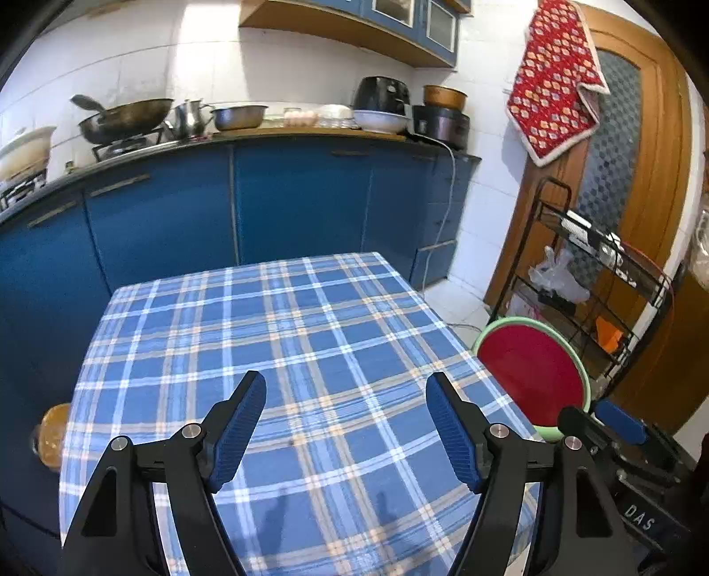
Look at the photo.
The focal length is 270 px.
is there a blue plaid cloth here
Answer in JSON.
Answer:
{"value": true}
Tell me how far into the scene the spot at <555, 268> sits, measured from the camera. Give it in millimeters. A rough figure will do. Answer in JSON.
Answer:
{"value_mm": 552}
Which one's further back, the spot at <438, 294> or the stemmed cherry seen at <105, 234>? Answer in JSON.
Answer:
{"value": null}
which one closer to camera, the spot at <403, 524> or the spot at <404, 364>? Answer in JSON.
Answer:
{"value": "spot at <403, 524>"}
